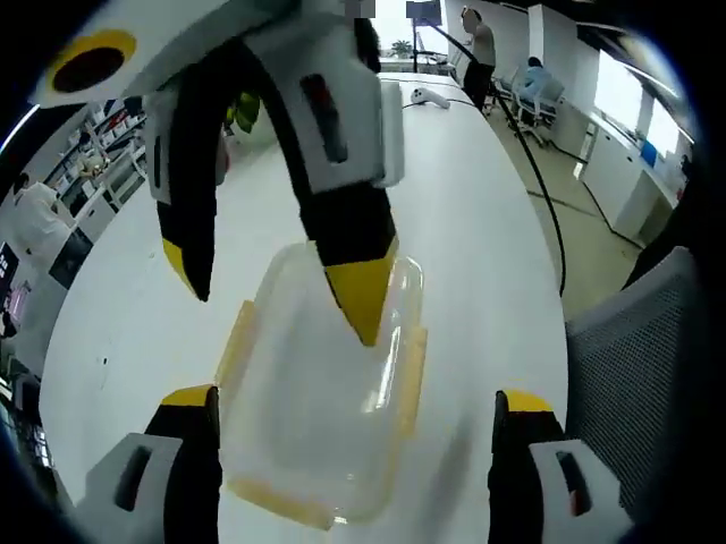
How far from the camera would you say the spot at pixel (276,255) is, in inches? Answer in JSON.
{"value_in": 10.5}
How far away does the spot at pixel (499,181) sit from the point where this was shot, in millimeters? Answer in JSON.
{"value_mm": 314}
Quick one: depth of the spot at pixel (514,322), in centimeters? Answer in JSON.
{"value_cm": 19.3}
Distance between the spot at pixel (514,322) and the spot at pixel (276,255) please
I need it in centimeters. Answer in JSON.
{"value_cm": 26.4}
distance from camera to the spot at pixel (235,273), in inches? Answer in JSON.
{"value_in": 10.2}
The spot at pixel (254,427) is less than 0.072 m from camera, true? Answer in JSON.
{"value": false}
